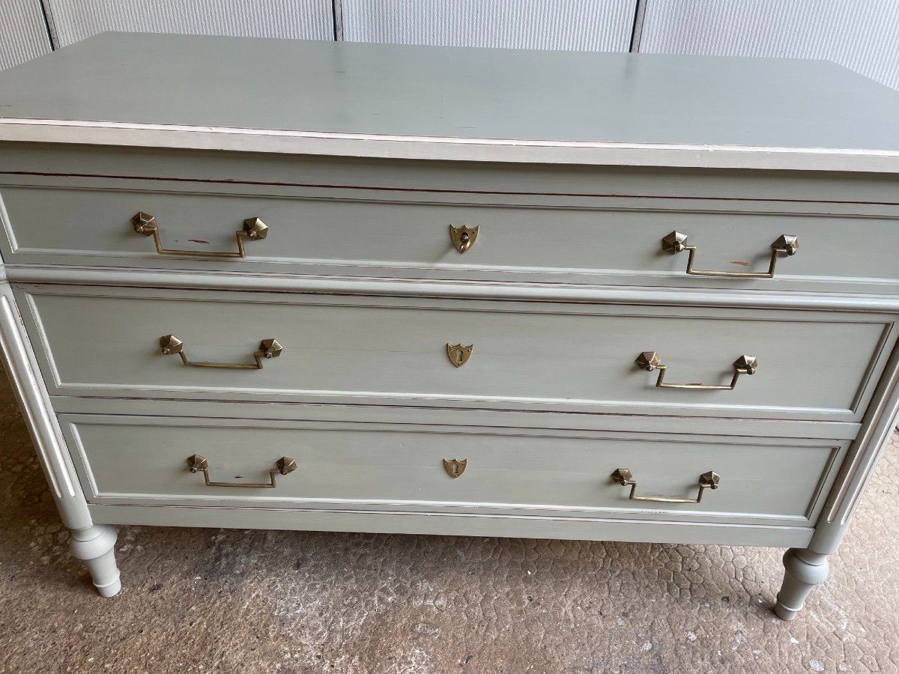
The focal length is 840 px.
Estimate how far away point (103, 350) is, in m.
0.98
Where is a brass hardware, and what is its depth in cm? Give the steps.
Location: (777, 251)
Opposite edges: (661, 249), (792, 254)
Span in the image = √((792 − 661)² + (254 − 249)²) = 131 px
Physical span ≈ 14.0 cm
Distance from the camera = focal length × physical span ÷ span in the image = 840 × 14.0 ÷ 131 = 89.8 cm
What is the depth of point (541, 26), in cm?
125.5
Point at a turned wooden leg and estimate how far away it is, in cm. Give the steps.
Location: (98, 556)
Opposite edges: (87, 529), (112, 596)
Span in the image = √((112 − 87)² + (596 − 529)²) = 72 px
Physical span ≈ 9.8 cm
Distance from the camera = focal length × physical span ÷ span in the image = 840 × 9.8 ÷ 72 = 114.3 cm
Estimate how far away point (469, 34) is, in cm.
126.7
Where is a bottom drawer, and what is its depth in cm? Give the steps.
Location: (427, 468)
Opposite edges: (76, 457), (831, 479)
Span in the image = √((831 − 76)² + (479 − 457)²) = 755 px
Physical span ≈ 95.9 cm
Distance from the camera = focal length × physical span ÷ span in the image = 840 × 95.9 ÷ 755 = 106.7 cm
